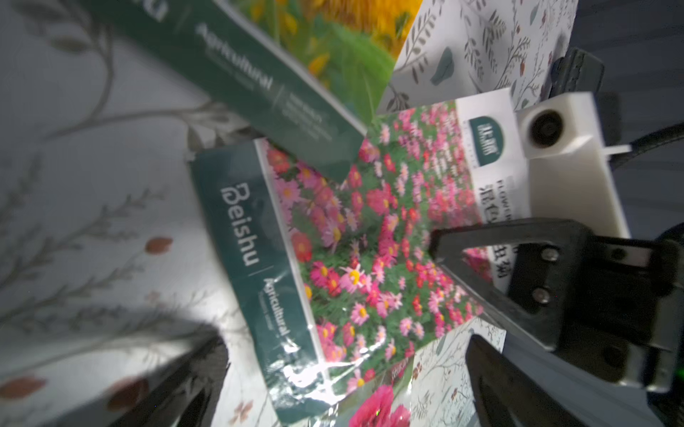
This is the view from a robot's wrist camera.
Starting from the current fingertip position, how should the arm move in the gripper frame to reach the pink bloom at [377, 407]? Report lengths in cm. Format: JSON Positive means right and up and forward.
Answer:
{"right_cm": 2.8, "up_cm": -12.3, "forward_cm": 4.1}
Where along the depth axis is the pink-daisy packet at [370, 241], counting from the camera? Report lengths in cm. Format: JSON
Answer:
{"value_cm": 11.3}
The pink-daisy packet at [370, 241] is to the right of the end effector, true? Format: JSON
Answer:
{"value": true}
Find how much the pink-daisy packet at [370, 241] is above or below the end effector axis, per the wrist camera. Report lengths in cm. Format: JSON Use signs: + is up.
Answer:
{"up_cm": 2.6}
